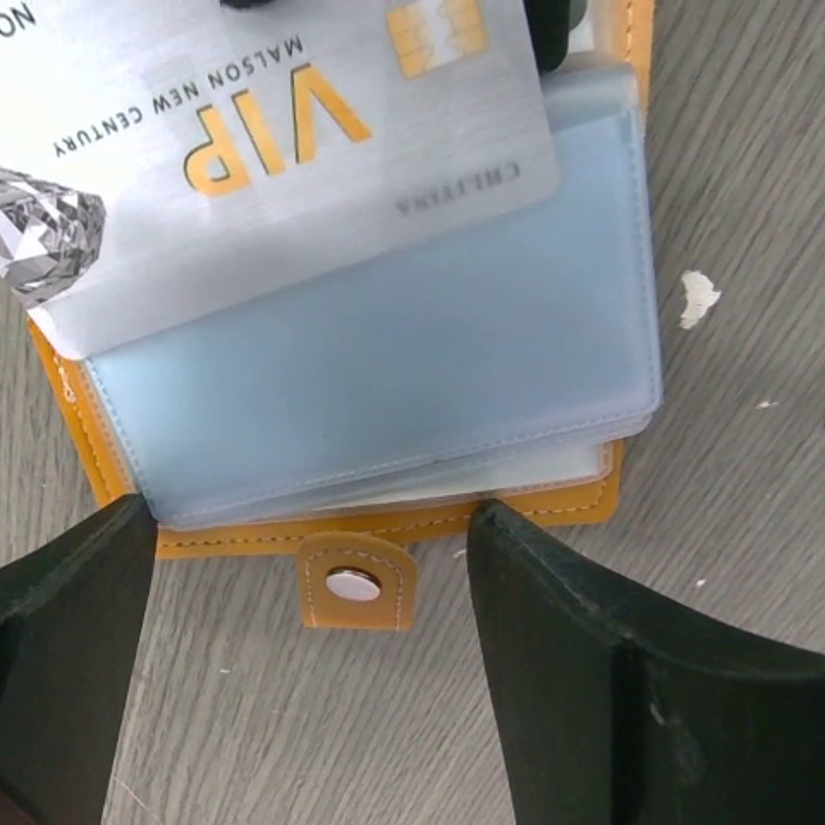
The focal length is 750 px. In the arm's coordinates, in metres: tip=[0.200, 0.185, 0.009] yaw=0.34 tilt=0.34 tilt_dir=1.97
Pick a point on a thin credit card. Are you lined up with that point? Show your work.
Thin credit card: at (181, 153)
Where the gripper would land: (306, 511)
Gap right in the image ~ -0.016 m
Gap up in the image ~ 0.072 m
Image right, in the arm's axes = (cos(yaw), sin(yaw)) = (cos(0.34), sin(0.34)) = (0.943, 0.333)
Image up, in the arm's axes = (-sin(yaw), cos(yaw)) = (-0.333, 0.943)
Move = gap right * image right + gap up * image up = -0.016 * (0.943, 0.333) + 0.072 * (-0.333, 0.943) = (-0.039, 0.063) m
Target = tip + move = (0.200, 0.185) + (-0.039, 0.063) = (0.161, 0.248) m
Distance to move = sqrt((-0.039)**2 + 0.063**2) = 0.074 m
Lined up (within 0.02 m)? 0.074 >= 0.02, so no
